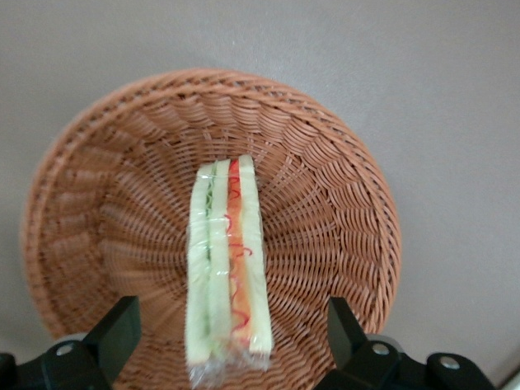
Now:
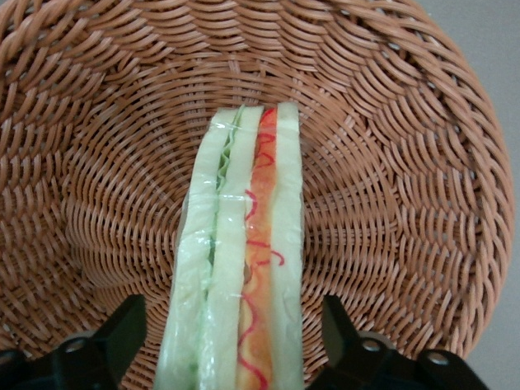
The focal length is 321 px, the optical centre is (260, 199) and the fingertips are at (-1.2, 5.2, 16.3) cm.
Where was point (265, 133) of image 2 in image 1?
[233, 177]
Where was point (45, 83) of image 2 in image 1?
[88, 166]
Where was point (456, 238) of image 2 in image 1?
[368, 225]
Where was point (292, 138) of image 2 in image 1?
[249, 178]
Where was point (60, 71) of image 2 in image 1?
[97, 157]
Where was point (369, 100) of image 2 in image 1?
[296, 146]
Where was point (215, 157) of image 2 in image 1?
[203, 197]
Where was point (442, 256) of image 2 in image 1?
[364, 239]
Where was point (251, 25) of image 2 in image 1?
[214, 112]
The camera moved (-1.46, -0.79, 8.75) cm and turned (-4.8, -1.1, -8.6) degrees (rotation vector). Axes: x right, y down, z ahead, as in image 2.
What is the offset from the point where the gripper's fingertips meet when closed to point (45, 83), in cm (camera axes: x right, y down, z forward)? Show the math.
Match in image 1: (88, 166)
Lens distortion: small
Without the rotation = (88, 166) rotated by (4.8, 1.1, 8.6) degrees = (102, 114)
Disparity in x = 102 - 45 = 57 px
Pixels from centre = 102 - 260 = -158 px
Depth = (focal length × move right - pixels from centre × move ahead) / disparity = (321 × (-1.46) - (-158) × 8.75) / 57 = (-468.66 - (-1382.5)) / 57 = 913.84 / 57 = 16.0 cm
Right of the camera = (x - centre x) × depth / focal length = (45 - 260) × 16.0 / 321 = -10.7 cm
Down from the camera = (y - centre y) × depth / focal length = (83 - 199) × 16.0 / 321 = -5.8 cm
Offset = (right, down, depth) - fingertips = (-10.7, -5.8, 16.0) - (-1.2, 5.2, 16.3) = (-9.5, -11.0, -0.3) cm
If I closed now, would that point be between the fingertips? no
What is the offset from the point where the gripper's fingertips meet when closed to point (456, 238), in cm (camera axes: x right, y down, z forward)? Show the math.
Match in image 1: (368, 225)
Lens distortion: small
Without the rotation = (368, 225) rotated by (4.8, 1.1, 8.6) degrees = (371, 215)
Disparity in x = 371 - 456 = -85 px
Pixels from centre = 371 - 260 = 111 px
Depth = (focal length × move right - pixels from centre × move ahead) / disparity = (321 × (-1.46) - 111 × 8.75) / (-85) = (-468.66 - 971.25) / (-85) = -1439.91 / (-85) = 16.9 cm
Right of the camera ≈ 10.5 cm
Down from the camera ≈ 2.1 cm
Offset = (right, down, depth) - fingertips = (10.5, 2.1, 16.9) - (-1.2, 5.2, 16.3) = (11.7, -3.1, 0.6) cm
If I closed now, would that point be between the fingertips? no
